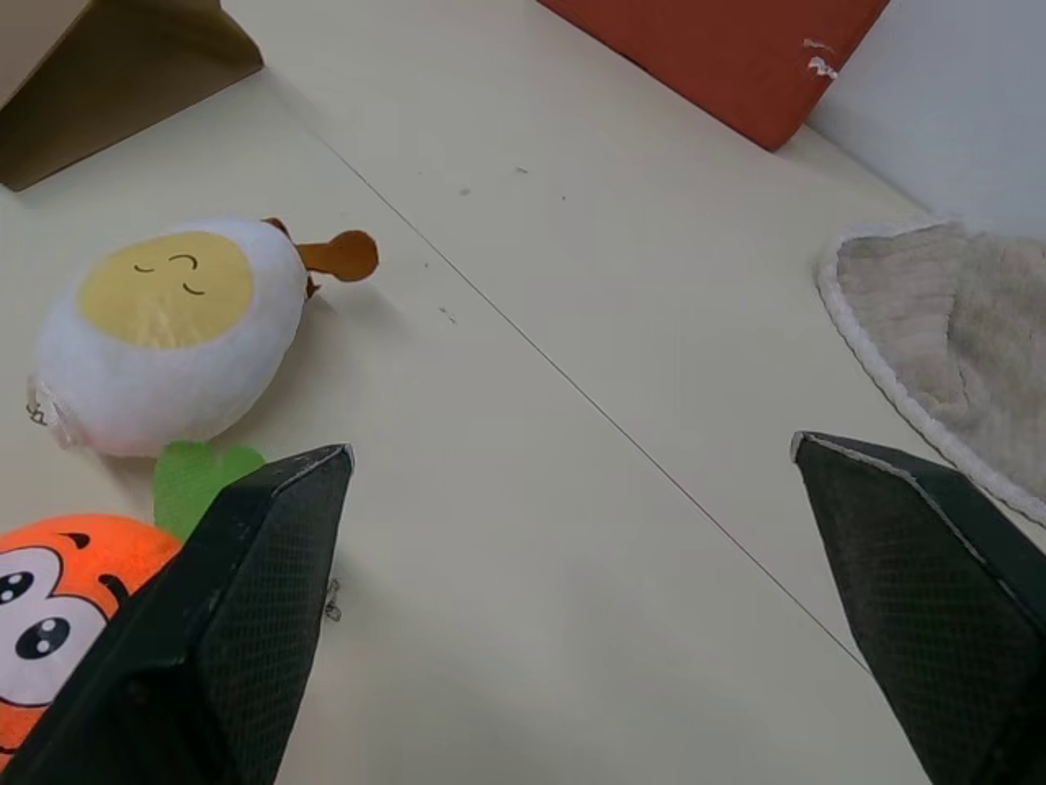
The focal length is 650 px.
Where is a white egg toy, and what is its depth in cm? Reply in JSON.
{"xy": [169, 339], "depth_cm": 19.1}
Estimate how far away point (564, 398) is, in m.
0.290
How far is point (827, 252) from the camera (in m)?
0.411
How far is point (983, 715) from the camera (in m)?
0.062
